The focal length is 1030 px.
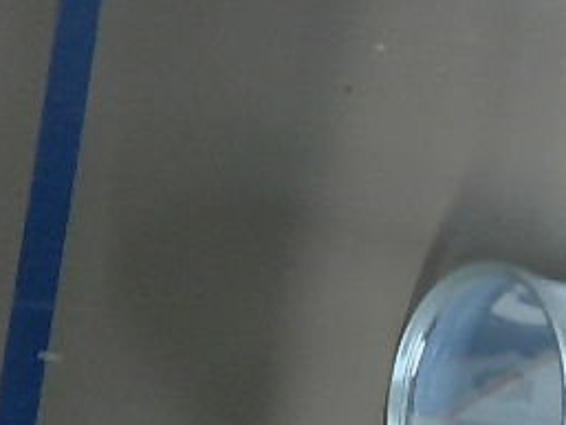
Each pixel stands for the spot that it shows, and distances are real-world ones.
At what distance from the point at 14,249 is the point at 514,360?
138 millimetres

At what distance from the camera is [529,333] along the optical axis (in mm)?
286

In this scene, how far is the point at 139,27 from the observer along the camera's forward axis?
0.840ft

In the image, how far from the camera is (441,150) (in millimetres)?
295

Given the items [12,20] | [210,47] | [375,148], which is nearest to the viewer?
[12,20]

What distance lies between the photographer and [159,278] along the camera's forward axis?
0.859 feet

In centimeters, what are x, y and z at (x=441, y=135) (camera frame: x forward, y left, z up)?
(29.4, -4.6, 2.2)

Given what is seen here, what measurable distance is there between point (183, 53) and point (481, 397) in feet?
0.414

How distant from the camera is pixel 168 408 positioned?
26.5 centimetres

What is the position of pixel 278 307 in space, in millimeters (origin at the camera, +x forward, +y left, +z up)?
(276, 1, -25)

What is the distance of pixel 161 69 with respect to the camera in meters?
0.259

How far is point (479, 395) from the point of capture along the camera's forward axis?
29.1 centimetres

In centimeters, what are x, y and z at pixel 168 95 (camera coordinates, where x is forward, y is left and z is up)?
(26.0, 2.8, 2.9)

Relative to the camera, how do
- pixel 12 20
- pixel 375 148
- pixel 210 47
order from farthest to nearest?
pixel 375 148 > pixel 210 47 > pixel 12 20

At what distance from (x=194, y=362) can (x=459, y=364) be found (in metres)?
0.078

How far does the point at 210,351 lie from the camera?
269 millimetres

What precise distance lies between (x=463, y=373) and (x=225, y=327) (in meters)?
0.072

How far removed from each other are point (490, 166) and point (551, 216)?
0.029 m

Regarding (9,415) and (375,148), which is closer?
(9,415)

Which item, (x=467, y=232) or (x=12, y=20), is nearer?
(x=12, y=20)

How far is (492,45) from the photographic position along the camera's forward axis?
0.299 meters

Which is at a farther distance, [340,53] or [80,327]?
[340,53]

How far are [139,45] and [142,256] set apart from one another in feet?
0.170
